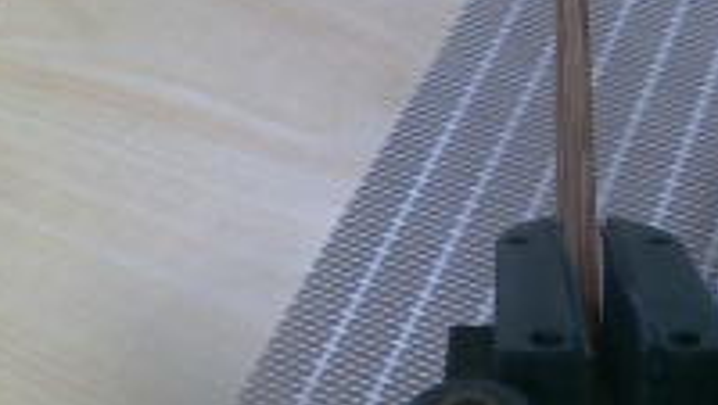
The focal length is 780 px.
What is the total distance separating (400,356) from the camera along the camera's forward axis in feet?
0.504

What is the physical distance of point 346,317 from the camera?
0.527ft

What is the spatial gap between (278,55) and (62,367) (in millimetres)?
86

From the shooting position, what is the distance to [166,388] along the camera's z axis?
0.163 meters

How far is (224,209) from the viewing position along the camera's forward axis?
0.181 metres

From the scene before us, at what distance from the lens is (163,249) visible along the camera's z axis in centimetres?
17.9

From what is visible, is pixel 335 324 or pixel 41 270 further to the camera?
pixel 41 270

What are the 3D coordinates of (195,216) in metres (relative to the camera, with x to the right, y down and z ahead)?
(-0.035, 0.003, 0.182)

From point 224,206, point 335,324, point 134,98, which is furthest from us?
point 134,98

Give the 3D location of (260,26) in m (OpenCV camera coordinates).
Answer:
(-0.023, -0.044, 0.206)

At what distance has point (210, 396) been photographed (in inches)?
6.29

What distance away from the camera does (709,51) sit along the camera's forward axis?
173 millimetres

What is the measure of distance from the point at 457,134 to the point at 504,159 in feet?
0.042

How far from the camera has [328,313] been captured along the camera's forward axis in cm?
16.2

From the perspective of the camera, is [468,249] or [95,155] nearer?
[468,249]

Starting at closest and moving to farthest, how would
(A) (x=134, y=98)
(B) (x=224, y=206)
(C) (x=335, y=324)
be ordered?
(C) (x=335, y=324), (B) (x=224, y=206), (A) (x=134, y=98)

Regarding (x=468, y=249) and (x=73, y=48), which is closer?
(x=468, y=249)

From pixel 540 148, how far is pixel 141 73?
10.1cm

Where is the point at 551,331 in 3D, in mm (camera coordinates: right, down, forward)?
(19, 13, 77)

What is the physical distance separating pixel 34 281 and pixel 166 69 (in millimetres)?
59

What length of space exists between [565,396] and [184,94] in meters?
0.147

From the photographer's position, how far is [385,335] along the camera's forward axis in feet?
0.514
